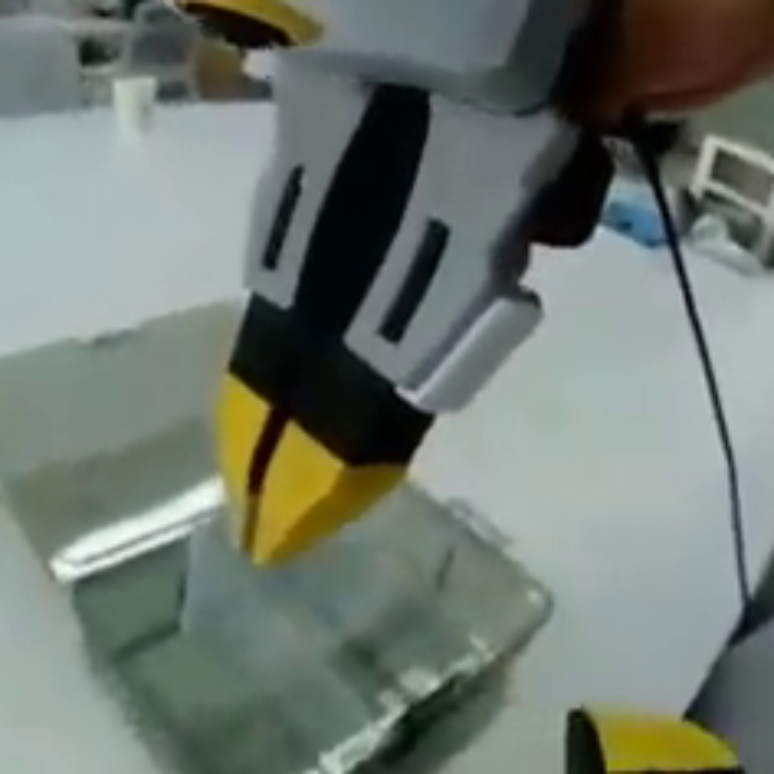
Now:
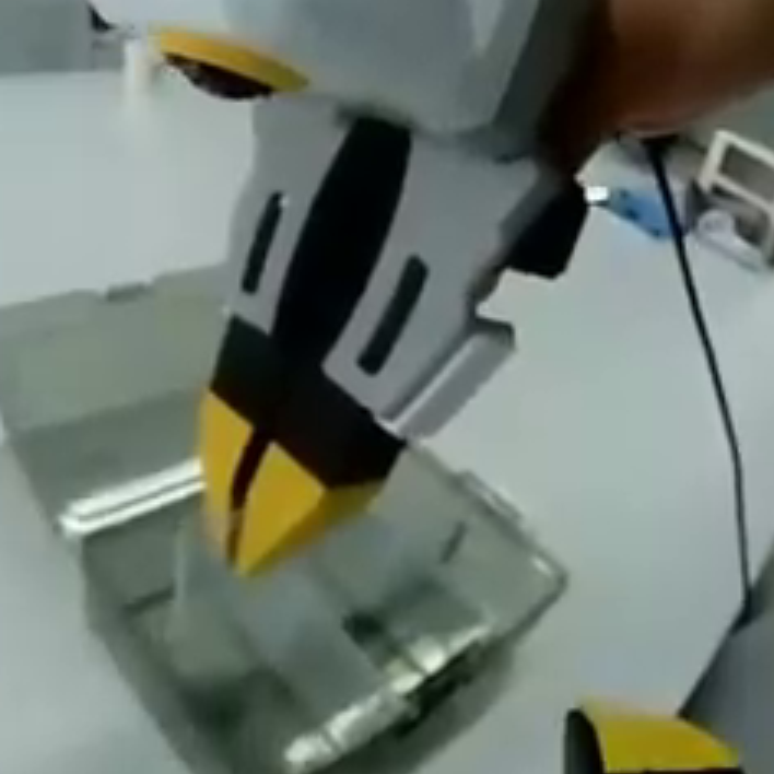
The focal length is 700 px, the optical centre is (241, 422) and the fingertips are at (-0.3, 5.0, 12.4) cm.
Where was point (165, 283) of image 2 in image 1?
[152, 328]
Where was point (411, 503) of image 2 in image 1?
[401, 533]
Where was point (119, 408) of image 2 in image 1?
[110, 452]
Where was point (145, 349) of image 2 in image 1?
[134, 392]
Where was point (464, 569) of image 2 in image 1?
[453, 596]
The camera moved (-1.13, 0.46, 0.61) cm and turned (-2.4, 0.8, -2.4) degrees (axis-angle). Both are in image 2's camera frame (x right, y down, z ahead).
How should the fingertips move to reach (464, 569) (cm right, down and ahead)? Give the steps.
In image 1: (453, 596)
Lens distortion: small
Corrected for the turn = (453, 596) rotated by (2.4, -0.8, 2.4) degrees = (434, 573)
Parallax in x = 434 - 464 = -30 px
Pixels from centre = 434 - 241 = 193 px
Depth = (focal length * move right - pixels from centre * move ahead) / parallax = (700 * (-1.13) - 193 * 0.61) / (-30) = (-791 - 117.73) / (-30) = -908.73 / (-30) = 30.3 cm
Right of the camera ≈ 10.2 cm
Down from the camera ≈ 6.7 cm
Offset = (right, down, depth) - fingertips = (10.2, 6.7, 30.3) - (-0.3, 5.0, 12.4) = (10.5, 1.7, 17.9) cm
Between the fingers? no
